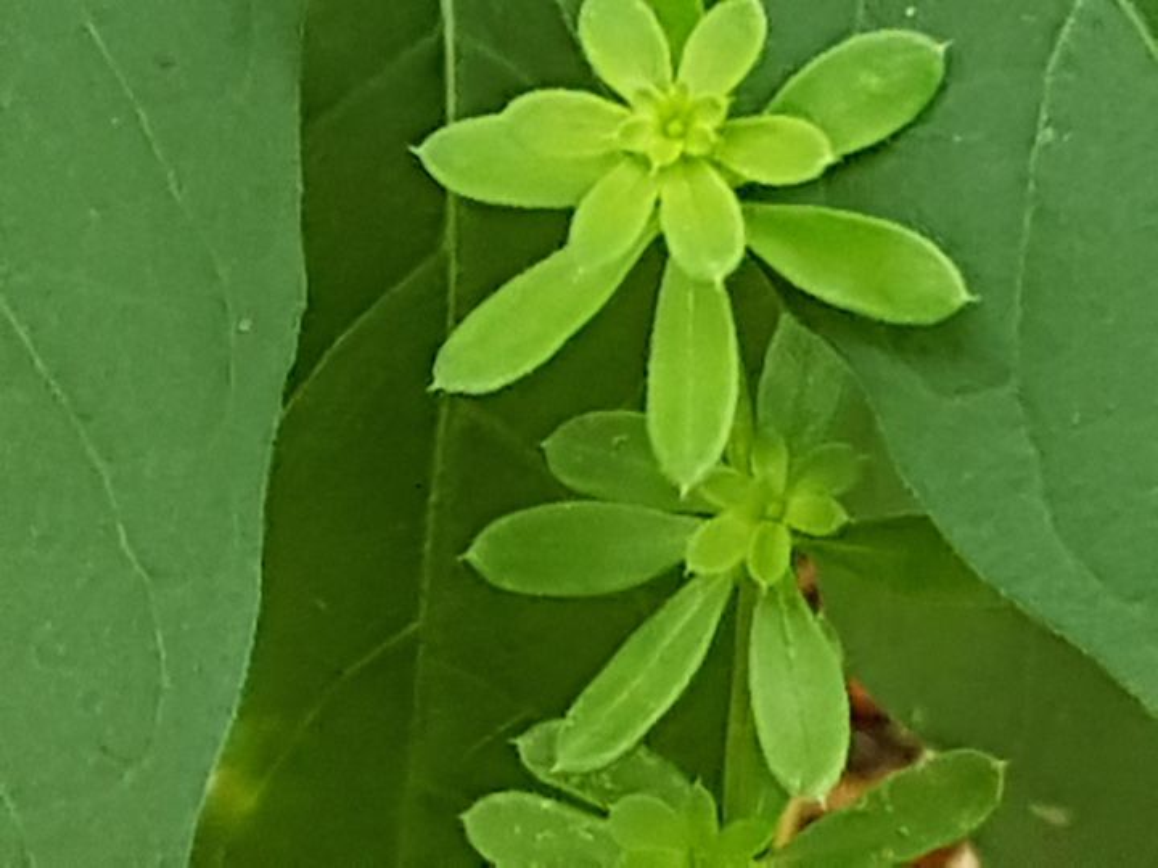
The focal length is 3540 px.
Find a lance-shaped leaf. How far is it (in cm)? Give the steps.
Pixel: (903, 815)
Edge pixels: (776, 867), (1002, 773)
Size in pixels = √((1002 − 776)² + (867 − 773)²) = 245 px
Actual size ≈ 1.6 cm
Distance from the camera = focal length × actual size ÷ size in pixels = 3540 × 1.6 ÷ 245 = 23.1 cm
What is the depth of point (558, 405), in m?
0.252
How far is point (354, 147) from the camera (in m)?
0.243
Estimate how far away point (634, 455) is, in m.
0.227
